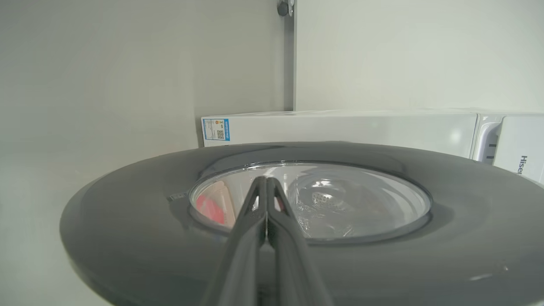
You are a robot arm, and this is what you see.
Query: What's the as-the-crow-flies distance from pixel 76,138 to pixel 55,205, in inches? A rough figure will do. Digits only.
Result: 5
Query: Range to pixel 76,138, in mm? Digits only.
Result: 392
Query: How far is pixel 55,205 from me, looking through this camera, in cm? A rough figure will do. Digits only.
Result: 36
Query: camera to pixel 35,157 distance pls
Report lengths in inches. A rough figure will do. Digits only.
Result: 13
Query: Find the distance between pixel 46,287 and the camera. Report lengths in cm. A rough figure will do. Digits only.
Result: 34
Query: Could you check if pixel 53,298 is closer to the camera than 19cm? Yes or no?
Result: No.
